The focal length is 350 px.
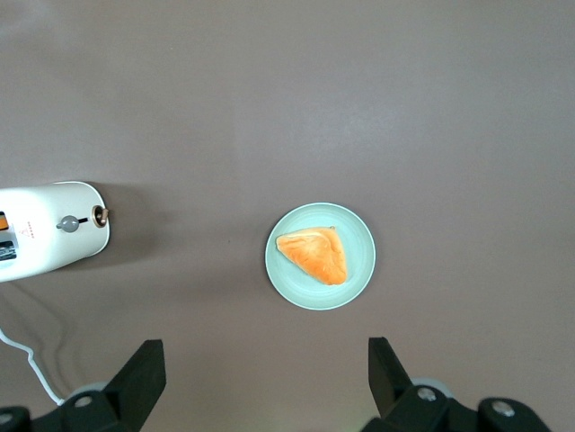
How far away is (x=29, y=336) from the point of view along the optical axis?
660 mm

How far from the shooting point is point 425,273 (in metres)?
0.655

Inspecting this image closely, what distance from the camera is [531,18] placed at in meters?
0.600

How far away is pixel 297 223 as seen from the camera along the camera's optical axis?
629 mm

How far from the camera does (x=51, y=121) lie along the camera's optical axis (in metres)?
0.610

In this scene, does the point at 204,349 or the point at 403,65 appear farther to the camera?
the point at 204,349

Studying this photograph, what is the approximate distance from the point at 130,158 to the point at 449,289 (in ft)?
2.106

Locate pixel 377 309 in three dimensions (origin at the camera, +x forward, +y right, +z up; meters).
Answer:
(0.663, 0.166, -0.177)

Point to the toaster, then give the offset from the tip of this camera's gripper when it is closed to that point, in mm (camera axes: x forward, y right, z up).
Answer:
(49, 237), offset (324, -328, 25)

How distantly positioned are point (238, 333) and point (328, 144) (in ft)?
1.294

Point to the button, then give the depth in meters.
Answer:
(66, 223), 0.489 meters

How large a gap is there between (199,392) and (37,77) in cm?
65.2

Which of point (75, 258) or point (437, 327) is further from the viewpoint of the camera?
point (437, 327)

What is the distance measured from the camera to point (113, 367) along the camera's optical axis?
0.671 m

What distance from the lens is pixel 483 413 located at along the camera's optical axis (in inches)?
3.55

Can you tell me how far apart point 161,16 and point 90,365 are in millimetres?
662

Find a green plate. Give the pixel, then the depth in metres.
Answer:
(301, 284), 0.643 metres

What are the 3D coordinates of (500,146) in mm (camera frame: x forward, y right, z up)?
(627, 383, 129)

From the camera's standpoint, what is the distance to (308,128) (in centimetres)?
61.8
